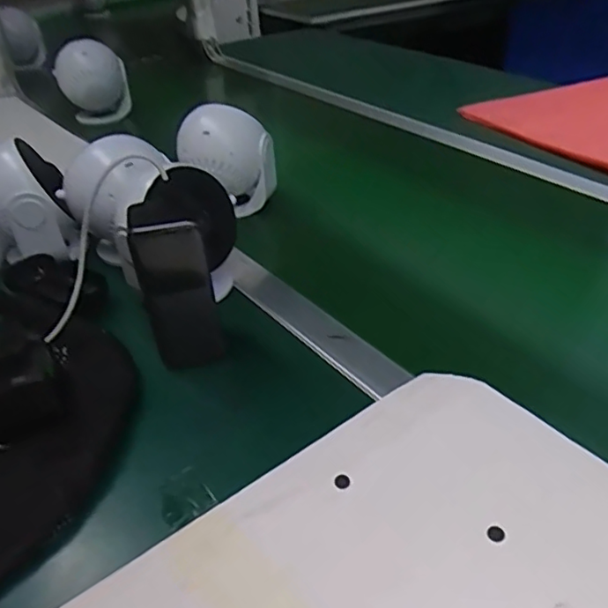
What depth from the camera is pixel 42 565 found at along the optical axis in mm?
369

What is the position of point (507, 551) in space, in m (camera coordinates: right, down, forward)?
(0.122, 0.148, 0.350)

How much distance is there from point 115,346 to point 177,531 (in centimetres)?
18.9

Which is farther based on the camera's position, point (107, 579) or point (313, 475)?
point (313, 475)

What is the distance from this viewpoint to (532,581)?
0.333m

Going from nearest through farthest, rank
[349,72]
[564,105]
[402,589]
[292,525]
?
[402,589], [292,525], [564,105], [349,72]

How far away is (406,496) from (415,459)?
3.0 cm

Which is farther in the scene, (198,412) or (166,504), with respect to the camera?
(198,412)

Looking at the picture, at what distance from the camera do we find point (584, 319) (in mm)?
1347

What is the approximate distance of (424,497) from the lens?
385mm

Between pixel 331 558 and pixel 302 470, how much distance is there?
6.8cm

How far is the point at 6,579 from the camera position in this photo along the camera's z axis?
359mm

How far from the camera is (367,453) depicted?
0.415 meters

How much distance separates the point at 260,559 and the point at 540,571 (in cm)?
16.5

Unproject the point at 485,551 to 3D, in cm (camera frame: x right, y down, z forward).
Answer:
(11.0, 14.9, 35.1)

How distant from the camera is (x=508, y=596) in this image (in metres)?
0.327

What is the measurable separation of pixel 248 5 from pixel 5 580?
1.903 metres

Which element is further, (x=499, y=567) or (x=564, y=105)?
(x=564, y=105)

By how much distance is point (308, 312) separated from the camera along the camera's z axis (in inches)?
21.94

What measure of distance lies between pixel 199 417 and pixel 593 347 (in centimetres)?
114.8

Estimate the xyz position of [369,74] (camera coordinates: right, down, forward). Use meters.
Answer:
(0.183, -0.635, 1.686)

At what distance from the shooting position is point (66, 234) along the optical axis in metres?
0.683

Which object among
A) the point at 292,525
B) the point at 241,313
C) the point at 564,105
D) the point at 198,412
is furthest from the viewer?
the point at 564,105
